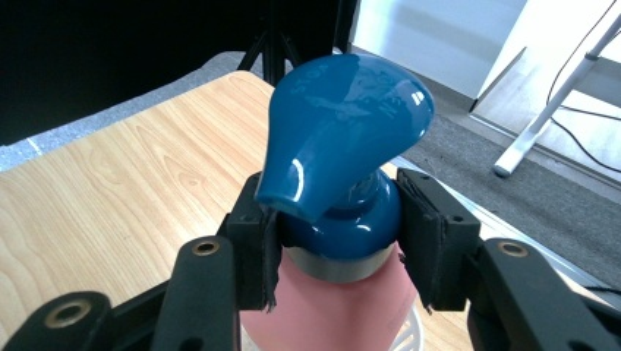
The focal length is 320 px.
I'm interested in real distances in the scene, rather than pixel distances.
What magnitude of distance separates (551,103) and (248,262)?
1.598 meters

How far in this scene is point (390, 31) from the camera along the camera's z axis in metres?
1.568

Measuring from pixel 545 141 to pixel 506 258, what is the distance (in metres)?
1.691

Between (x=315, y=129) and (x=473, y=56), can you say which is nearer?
(x=315, y=129)

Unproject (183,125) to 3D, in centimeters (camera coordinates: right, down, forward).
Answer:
(-17.6, -7.0, 44.4)

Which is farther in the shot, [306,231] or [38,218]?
[38,218]

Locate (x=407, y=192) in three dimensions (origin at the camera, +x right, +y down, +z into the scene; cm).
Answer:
(2.8, 0.5, 9.0)

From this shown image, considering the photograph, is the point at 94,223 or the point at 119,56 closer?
the point at 94,223

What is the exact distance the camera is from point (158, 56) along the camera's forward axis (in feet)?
3.980

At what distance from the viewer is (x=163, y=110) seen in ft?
1.515

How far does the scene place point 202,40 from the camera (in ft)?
4.352

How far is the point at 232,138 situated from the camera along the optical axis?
1.416ft

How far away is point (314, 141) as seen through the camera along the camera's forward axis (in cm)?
6.1

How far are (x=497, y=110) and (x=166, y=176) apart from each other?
1.585 m

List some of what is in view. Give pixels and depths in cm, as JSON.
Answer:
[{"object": "bottle", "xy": [330, 313], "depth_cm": 8.9}]

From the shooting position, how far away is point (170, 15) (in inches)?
45.74

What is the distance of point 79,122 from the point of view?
1.376 meters

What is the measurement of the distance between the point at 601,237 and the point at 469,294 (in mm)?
1425
